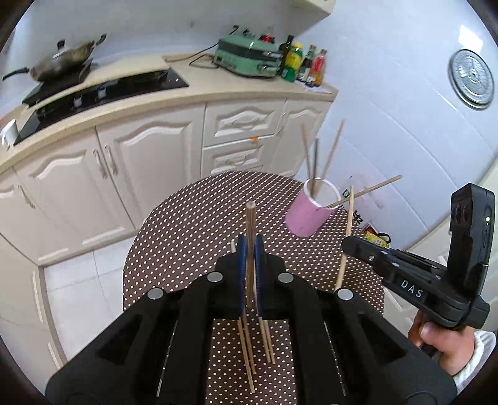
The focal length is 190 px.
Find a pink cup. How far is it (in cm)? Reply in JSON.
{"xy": [307, 214], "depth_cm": 34.6}
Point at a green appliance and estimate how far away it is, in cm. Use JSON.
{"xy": [249, 56], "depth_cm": 69.4}
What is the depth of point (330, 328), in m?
0.06
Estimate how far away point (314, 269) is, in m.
0.35
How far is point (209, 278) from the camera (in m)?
0.08
